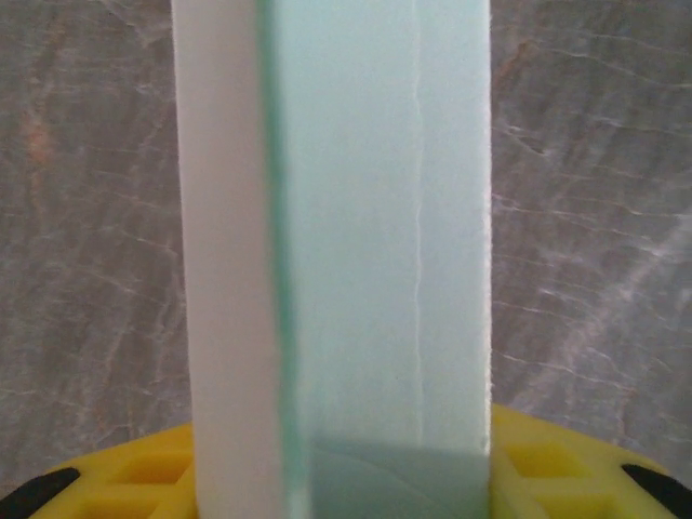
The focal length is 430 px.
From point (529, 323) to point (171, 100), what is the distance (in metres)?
0.159

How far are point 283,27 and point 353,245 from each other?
0.028 m

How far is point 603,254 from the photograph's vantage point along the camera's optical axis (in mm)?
147

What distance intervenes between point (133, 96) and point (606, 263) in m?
0.188

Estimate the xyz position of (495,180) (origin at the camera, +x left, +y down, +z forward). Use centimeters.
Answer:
(-5.5, -2.9, 15.0)

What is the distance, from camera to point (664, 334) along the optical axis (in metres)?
0.146

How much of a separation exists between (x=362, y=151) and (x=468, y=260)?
19mm

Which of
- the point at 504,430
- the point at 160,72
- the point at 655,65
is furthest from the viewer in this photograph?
the point at 160,72

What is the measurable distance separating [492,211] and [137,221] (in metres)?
0.137

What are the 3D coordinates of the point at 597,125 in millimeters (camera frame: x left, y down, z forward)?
(-88, -46, 144)

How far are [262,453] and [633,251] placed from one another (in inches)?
5.73

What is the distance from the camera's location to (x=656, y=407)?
148mm

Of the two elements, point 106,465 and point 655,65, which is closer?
point 106,465

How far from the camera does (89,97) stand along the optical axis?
6.71 inches

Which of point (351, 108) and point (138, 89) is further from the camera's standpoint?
point (138, 89)

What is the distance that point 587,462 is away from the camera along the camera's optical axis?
6.3cm

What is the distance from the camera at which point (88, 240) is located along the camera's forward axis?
0.573ft

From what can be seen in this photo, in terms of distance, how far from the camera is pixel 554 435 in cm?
7.1

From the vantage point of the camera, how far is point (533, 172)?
0.148 metres

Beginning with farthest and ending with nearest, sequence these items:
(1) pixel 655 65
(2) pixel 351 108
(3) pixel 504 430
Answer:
(1) pixel 655 65 > (3) pixel 504 430 > (2) pixel 351 108

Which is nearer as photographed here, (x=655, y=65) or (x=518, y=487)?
(x=518, y=487)

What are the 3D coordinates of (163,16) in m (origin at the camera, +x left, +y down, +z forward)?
(0.069, -0.095, 0.163)

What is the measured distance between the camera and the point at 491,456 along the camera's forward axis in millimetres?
65
